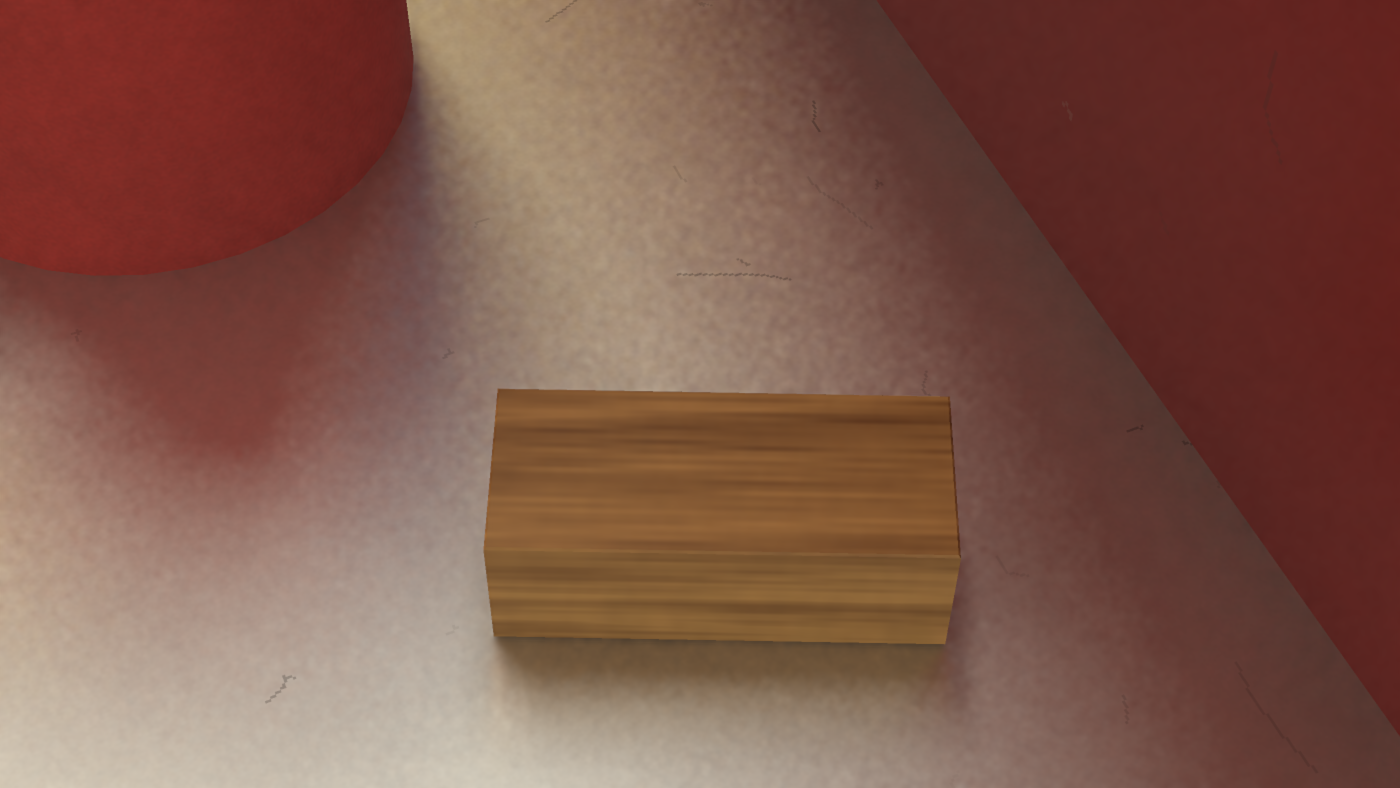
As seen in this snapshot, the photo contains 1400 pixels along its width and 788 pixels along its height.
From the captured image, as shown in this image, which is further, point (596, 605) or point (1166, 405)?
point (1166, 405)

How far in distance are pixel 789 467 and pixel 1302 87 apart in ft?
0.263

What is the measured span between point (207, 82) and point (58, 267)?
0.147 ft

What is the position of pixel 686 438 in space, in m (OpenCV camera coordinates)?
(-0.002, 0.006, 0.295)

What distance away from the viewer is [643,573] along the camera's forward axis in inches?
11.34

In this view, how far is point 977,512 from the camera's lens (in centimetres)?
31.4

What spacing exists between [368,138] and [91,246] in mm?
46

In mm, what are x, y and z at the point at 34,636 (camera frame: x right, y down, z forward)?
(-89, 33, 300)

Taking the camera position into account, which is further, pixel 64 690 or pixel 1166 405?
pixel 1166 405

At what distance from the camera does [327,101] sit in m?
0.334

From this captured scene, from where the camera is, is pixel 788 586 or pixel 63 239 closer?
pixel 788 586

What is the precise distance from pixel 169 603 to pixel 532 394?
0.188ft

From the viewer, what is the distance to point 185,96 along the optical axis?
314 millimetres

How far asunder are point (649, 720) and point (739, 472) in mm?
35

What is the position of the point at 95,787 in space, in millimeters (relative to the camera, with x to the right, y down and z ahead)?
(-78, 50, 287)

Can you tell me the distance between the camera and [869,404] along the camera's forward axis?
0.980ft

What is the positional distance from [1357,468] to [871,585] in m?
0.063

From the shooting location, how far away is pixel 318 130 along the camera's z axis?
0.336 m

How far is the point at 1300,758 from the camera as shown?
291mm

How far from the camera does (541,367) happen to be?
329 mm

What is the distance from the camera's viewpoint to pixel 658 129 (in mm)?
360
